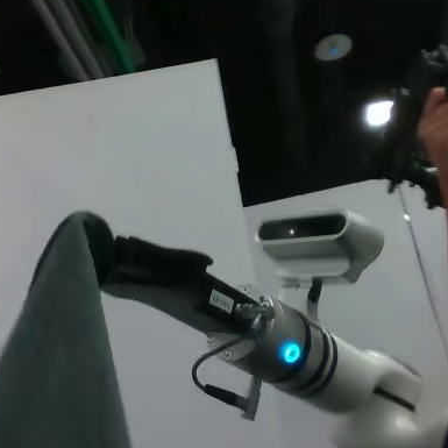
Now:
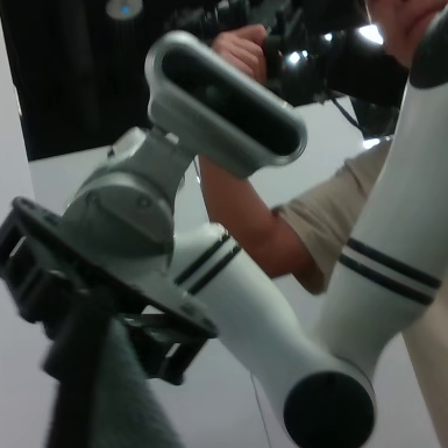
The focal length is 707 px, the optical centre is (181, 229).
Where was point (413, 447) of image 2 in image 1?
out of view
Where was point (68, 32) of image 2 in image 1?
[277, 77]
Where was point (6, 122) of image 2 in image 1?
[227, 183]
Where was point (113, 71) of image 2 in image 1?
[322, 111]
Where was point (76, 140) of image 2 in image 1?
[285, 180]
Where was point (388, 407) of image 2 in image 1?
out of view
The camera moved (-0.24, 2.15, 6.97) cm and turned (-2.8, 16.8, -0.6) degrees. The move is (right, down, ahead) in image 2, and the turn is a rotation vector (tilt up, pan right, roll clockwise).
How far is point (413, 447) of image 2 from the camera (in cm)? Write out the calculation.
Match in image 1: out of view, so can't triangulate
Depth ~ 121.3 cm
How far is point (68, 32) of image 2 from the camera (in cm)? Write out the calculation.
Match in image 1: (277, 77)
Lens distortion: small
Without the rotation = (277, 77) rotated by (2.8, -16.8, 0.6) degrees = (70, 40)
Disparity in y = 40 - 32 = 8 px, too small to triangulate
Depth ~ 369.8 cm
